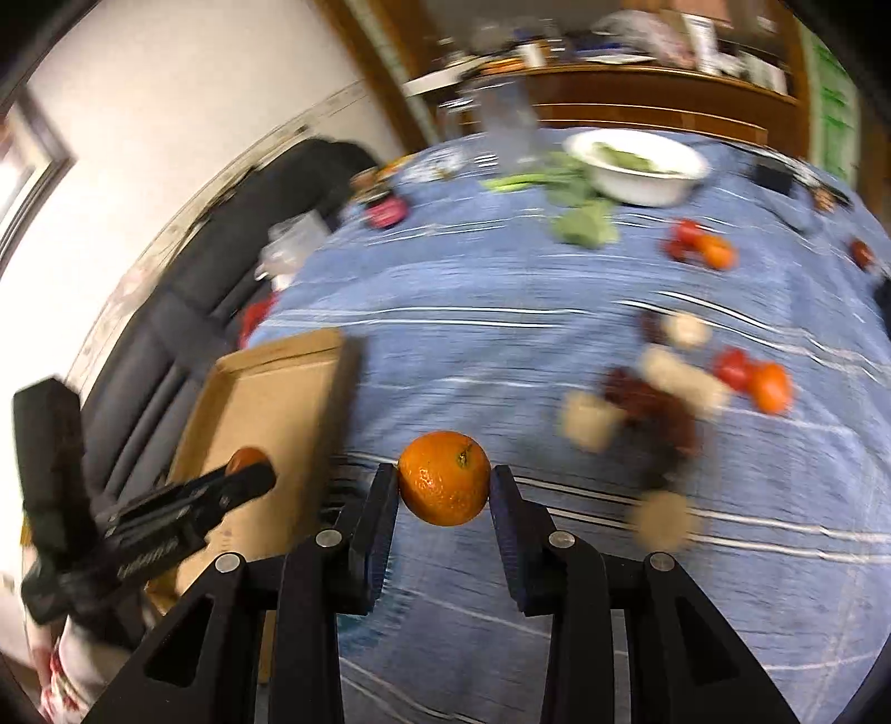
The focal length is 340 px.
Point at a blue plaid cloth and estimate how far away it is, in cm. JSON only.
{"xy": [502, 346], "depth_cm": 26.1}
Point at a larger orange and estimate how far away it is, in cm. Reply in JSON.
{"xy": [444, 479], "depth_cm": 10.9}
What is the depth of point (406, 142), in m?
1.220
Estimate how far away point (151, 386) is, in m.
0.849
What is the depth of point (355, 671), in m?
0.163
